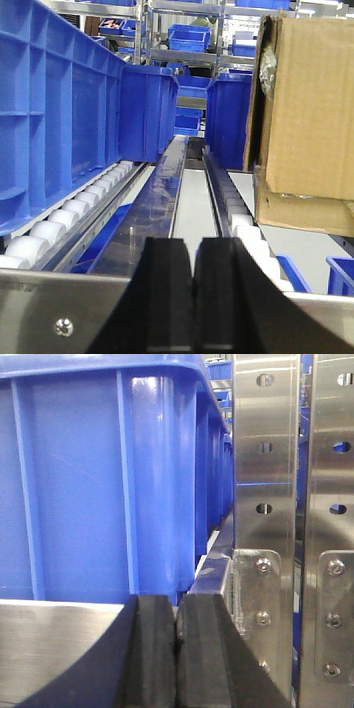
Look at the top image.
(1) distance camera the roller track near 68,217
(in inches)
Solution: Around 12.9 in.
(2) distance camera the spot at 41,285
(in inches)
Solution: Around 6.7 in.
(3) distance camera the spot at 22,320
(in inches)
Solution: Around 6.7 in.
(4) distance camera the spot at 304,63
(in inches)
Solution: Around 11.8 in.
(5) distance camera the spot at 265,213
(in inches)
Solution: Around 13.2 in.
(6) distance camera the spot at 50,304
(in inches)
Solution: Around 6.7 in.
